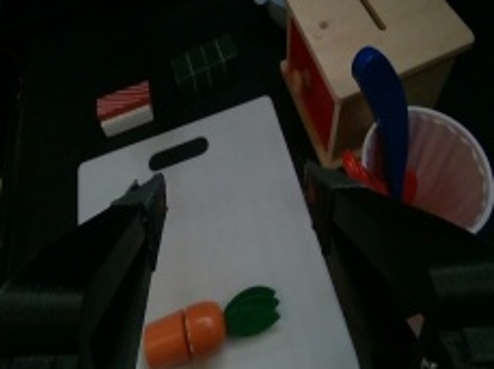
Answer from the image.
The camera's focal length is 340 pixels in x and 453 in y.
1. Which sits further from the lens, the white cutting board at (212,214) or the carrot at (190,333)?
the white cutting board
